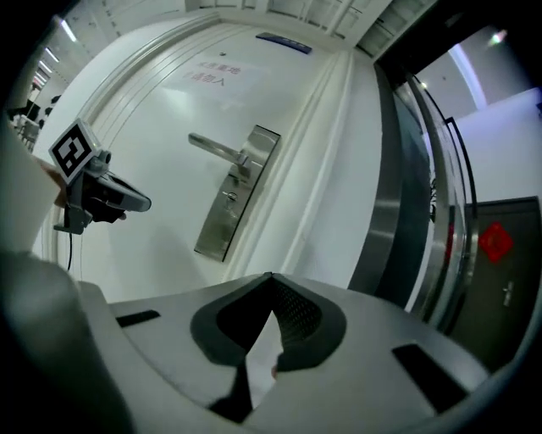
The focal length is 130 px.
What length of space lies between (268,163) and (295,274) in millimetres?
254

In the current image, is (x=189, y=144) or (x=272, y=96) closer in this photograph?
(x=189, y=144)

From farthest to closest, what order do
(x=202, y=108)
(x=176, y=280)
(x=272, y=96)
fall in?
1. (x=272, y=96)
2. (x=202, y=108)
3. (x=176, y=280)

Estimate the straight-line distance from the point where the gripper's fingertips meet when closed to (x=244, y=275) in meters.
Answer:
0.15

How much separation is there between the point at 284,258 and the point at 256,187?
0.513 feet

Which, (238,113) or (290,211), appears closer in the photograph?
(290,211)

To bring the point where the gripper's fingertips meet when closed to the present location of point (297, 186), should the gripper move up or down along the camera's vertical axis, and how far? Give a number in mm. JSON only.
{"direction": "up", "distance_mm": 108}

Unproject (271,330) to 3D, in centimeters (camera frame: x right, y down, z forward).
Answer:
(-0.2, 25.8, 22.5)

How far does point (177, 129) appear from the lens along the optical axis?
25.2 cm

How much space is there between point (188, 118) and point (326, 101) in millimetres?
389

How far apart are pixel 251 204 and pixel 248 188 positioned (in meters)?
0.04

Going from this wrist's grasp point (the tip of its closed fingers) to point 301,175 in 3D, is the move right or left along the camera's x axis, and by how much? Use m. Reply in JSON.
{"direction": "right", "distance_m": 0.066}

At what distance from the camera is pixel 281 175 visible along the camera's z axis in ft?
0.85

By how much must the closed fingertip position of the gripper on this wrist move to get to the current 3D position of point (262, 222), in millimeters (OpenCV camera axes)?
(-11, -36, 139)

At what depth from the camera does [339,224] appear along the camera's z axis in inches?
11.33

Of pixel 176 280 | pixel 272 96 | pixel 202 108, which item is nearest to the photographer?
pixel 176 280

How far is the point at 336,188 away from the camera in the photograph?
0.29 metres

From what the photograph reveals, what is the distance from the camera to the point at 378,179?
321 millimetres

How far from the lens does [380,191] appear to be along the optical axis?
0.998ft

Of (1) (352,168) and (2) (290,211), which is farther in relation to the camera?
(1) (352,168)

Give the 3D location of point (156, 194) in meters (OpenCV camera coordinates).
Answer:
(-0.272, -0.044, 0.238)

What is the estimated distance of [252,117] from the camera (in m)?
0.29

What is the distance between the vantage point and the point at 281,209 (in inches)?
9.71

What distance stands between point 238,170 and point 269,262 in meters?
0.20

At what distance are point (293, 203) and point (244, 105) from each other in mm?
304

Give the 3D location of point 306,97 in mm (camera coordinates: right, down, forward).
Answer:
(110, -368, 319)

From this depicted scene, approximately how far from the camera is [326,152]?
10.21 inches
